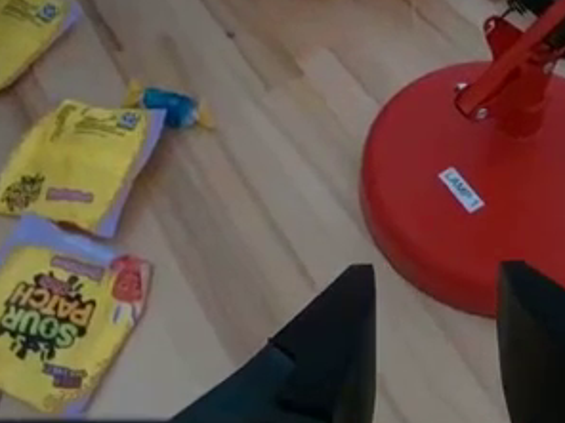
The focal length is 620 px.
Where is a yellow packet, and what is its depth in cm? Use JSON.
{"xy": [23, 18], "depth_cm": 38.8}
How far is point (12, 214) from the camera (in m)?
0.319
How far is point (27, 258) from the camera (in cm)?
29.3
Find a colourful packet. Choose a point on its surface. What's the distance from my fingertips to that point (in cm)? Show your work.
Where the fingertips would meet: pixel (422, 285), depth ~ 10.9 cm
Colourful packet: pixel (33, 332), depth ~ 27.5 cm
Forward = object depth - fingertip depth = 27.5 - 10.9 = 16.6 cm
Right of the fingertips ~ -15.7 cm
Down from the fingertips ~ 4.9 cm
Total distance = sqrt(forward**2 + right**2 + down**2) = sqrt(16.6**2 + (-15.7)**2 + 4.9**2) = 23.4 cm
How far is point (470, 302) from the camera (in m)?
0.290
